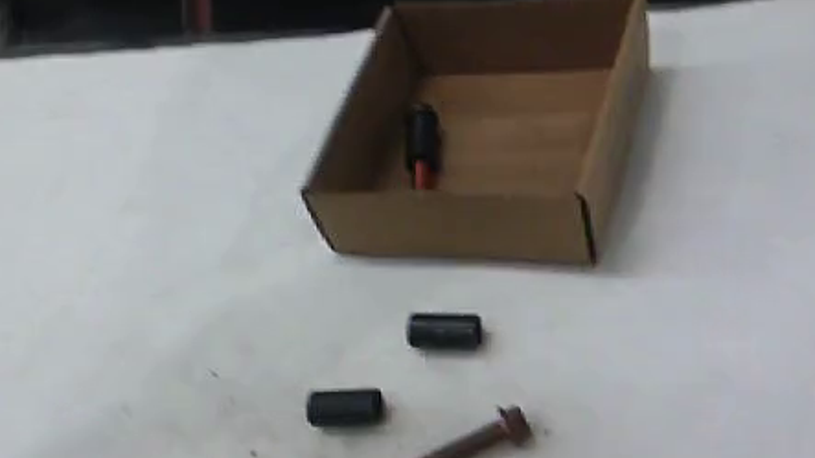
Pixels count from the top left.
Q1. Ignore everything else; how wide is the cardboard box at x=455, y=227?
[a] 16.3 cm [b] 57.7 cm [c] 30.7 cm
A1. [a] 16.3 cm

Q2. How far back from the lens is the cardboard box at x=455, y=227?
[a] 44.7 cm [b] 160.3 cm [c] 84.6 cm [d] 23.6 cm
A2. [a] 44.7 cm

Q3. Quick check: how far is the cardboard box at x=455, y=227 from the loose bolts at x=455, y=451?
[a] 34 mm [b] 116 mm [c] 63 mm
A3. [b] 116 mm

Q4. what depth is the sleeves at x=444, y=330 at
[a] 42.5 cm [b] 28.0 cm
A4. [a] 42.5 cm

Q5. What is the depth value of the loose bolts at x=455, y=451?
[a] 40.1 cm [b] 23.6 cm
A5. [a] 40.1 cm

